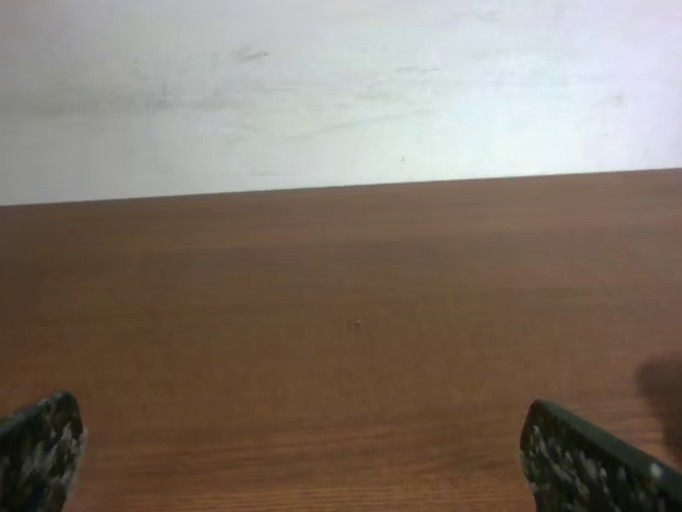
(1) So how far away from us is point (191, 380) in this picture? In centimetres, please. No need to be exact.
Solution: About 33 centimetres
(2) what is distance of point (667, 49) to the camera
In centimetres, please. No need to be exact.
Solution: About 57 centimetres
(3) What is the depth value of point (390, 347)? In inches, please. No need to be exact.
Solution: About 14 inches
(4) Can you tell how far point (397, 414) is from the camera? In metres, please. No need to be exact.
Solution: About 0.30 metres
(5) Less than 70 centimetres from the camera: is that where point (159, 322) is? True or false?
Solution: True
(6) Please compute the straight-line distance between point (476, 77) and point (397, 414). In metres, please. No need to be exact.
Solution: About 0.43 metres
